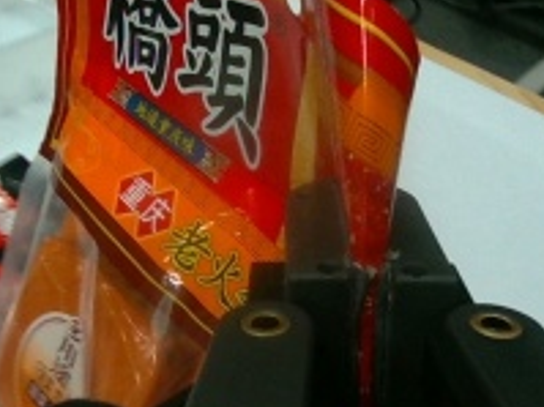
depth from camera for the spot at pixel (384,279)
8.2 centimetres

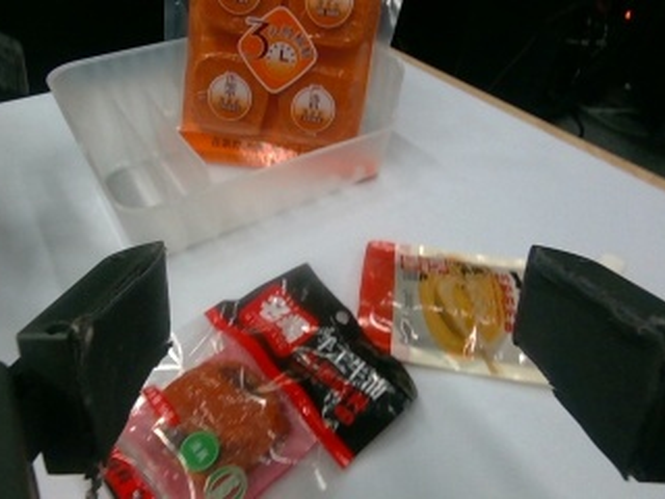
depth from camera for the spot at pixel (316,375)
23.4 centimetres

